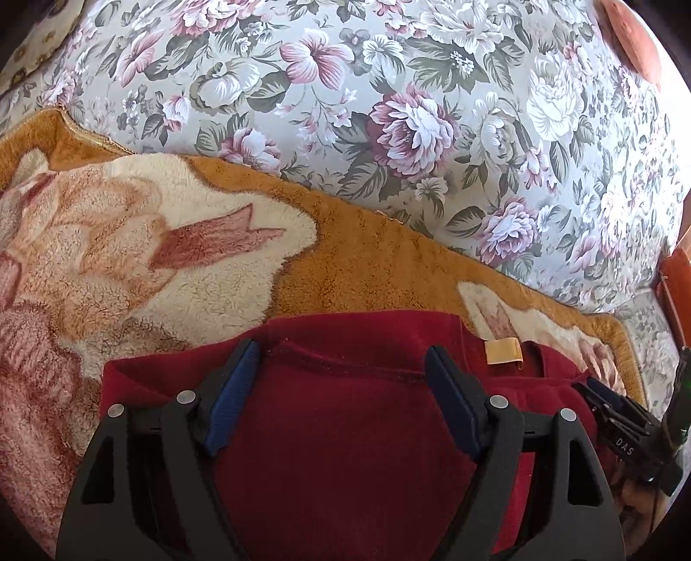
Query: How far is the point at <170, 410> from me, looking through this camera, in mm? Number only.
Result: 62
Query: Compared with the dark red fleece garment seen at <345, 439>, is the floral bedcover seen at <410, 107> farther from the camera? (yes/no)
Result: Yes.
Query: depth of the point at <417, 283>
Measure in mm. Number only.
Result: 198
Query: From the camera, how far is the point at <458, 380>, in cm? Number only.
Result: 8.6
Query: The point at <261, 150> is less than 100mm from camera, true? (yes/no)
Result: No.
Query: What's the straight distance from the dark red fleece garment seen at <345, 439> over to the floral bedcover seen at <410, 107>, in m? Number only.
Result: 0.243
